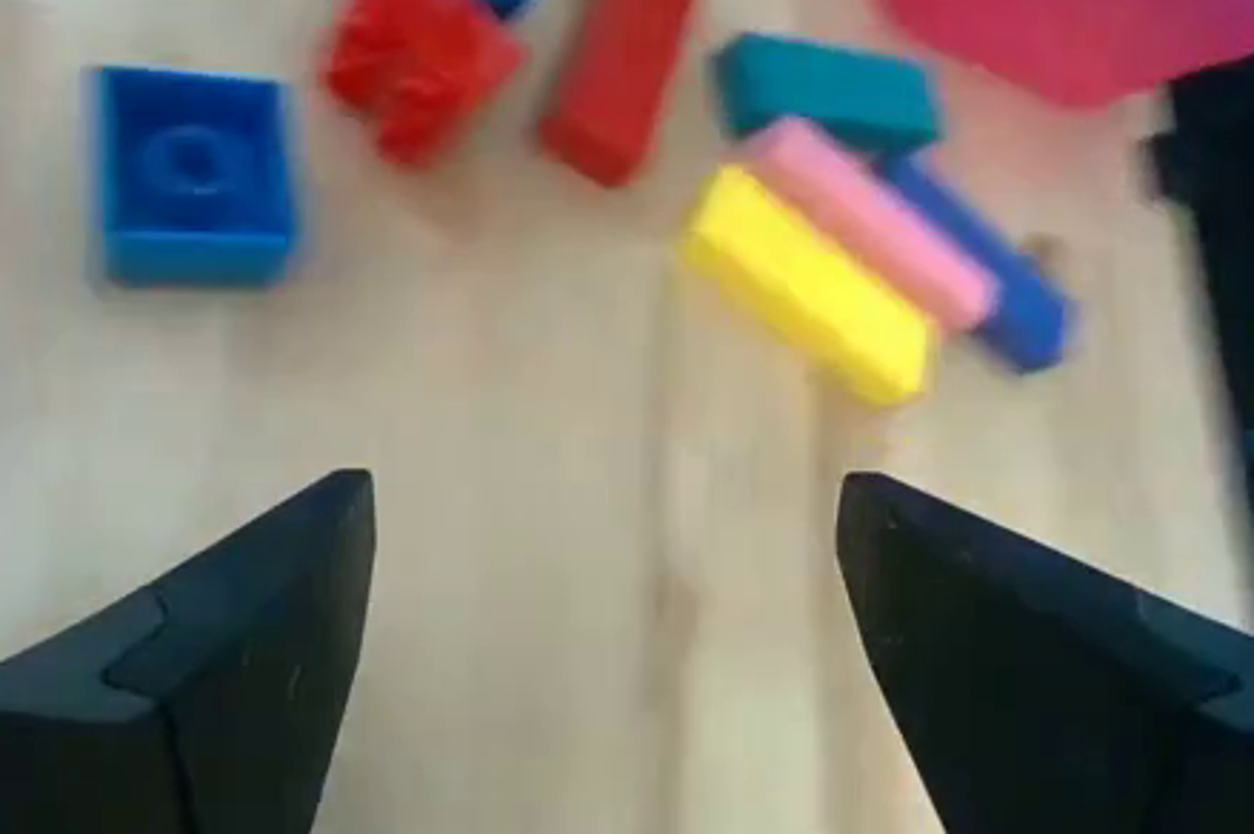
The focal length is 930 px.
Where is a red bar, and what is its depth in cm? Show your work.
Location: (621, 41)
Endpoints: (574, 27), (676, 64)
Size in the image = √((676 − 574)² + (64 − 27)²) = 109 px
Actual size ≈ 2.7 cm
Depth = focal length × actual size ÷ size in the image = 930 × 2.7 ÷ 109 = 23.0 cm
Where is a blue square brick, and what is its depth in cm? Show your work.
Location: (195, 169)
Endpoints: (197, 72), (197, 287)
Size in the image = 287 − 72 = 215 px
Actual size ≈ 3.7 cm
Depth = focal length × actual size ÷ size in the image = 930 × 3.7 ÷ 215 = 16.0 cm
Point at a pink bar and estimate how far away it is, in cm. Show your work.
Location: (901, 221)
Endpoints: (759, 132), (991, 313)
Size in the image = √((991 − 759)² + (313 − 132)²) = 294 px
Actual size ≈ 7.8 cm
Depth = focal length × actual size ÷ size in the image = 930 × 7.8 ÷ 294 = 24.7 cm
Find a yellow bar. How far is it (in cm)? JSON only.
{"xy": [806, 281], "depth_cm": 22.7}
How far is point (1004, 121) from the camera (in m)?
0.312
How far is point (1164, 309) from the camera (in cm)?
32.7
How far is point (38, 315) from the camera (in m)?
0.159
